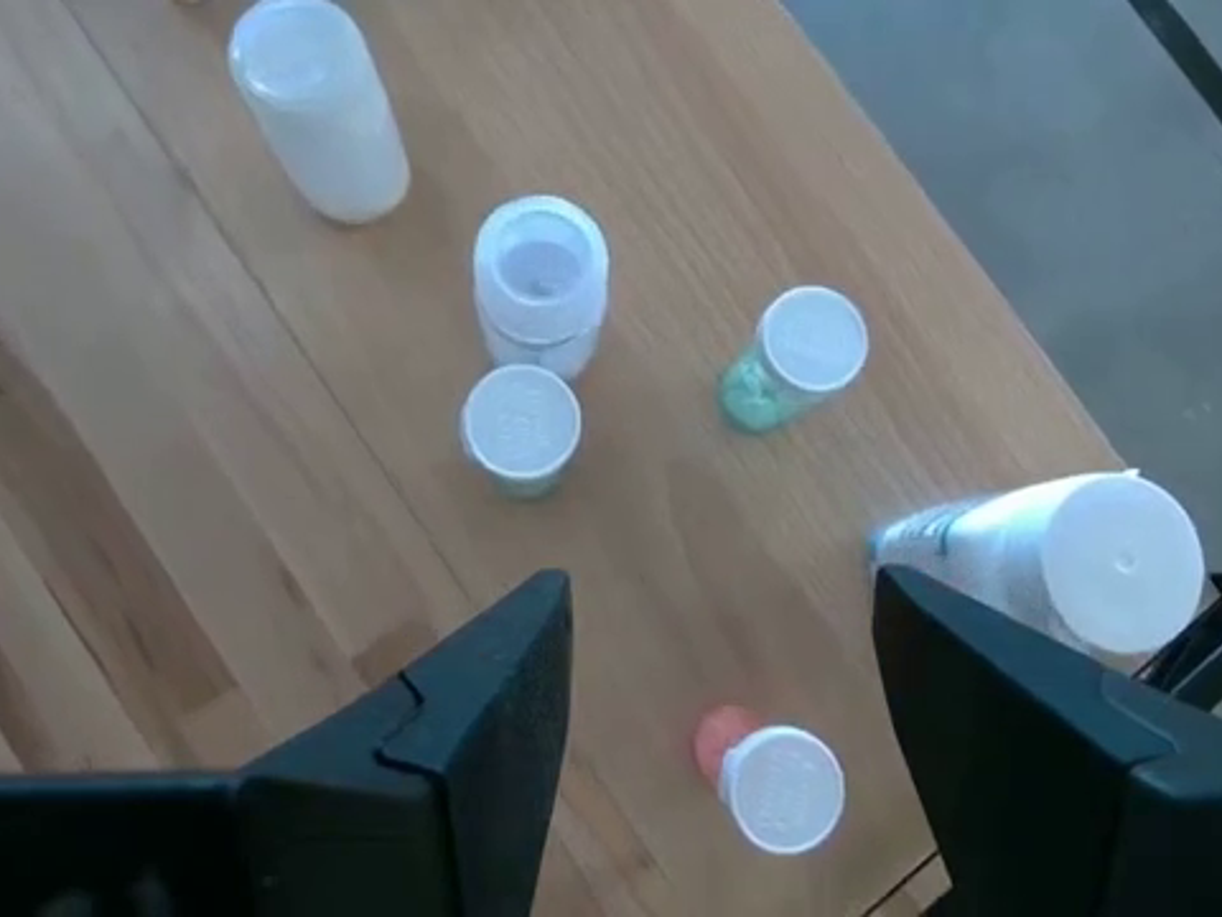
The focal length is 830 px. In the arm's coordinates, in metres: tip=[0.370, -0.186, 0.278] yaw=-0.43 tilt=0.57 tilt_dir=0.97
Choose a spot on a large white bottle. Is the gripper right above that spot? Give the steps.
Large white bottle: pixel (1080, 566)
Where the gripper would land: (646, 614)
Error right in the picture ≈ 0.085 m
Error up in the picture ≈ 0.009 m
Picture right, in the arm's axes = (cos(yaw), sin(yaw)) = (cos(-0.43), sin(-0.43)) = (0.909, -0.417)
Picture up, in the arm's axes = (-sin(yaw), cos(yaw)) = (0.417, 0.909)
Move = error right * picture right + error up * picture up = 0.085 * (0.909, -0.417) + 0.009 * (0.417, 0.909) = (0.081, -0.027) m
Goal = tip + move = (0.370, -0.186) + (0.081, -0.027) = (0.451, -0.213) m
Distance to move = sqrt(0.081^2 + (-0.027)^2) = 0.085 m
Lined up (within 0.02 m)? 0.085 >= 0.02, so no
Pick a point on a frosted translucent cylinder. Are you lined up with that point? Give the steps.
Frosted translucent cylinder: pixel (316, 103)
Where the gripper would land: (646, 614)
Error right in the picture ≈ -0.085 m
Error up in the picture ≈ 0.117 m
Picture right, in the arm's axes = (cos(yaw), sin(yaw)) = (cos(-0.43), sin(-0.43)) = (0.909, -0.417)
Picture up, in the arm's axes = (-sin(yaw), cos(yaw)) = (0.417, 0.909)
Move = error right * picture right + error up * picture up = -0.085 * (0.909, -0.417) + 0.117 * (0.417, 0.909) = (-0.028, 0.142) m
Goal = tip + move = (0.370, -0.186) + (-0.028, 0.142) = (0.342, -0.044) m
Distance to move = sqrt((-0.028)^2 + 0.142^2) = 0.145 m
Lined up (within 0.02 m)? 0.145 >= 0.02, so no
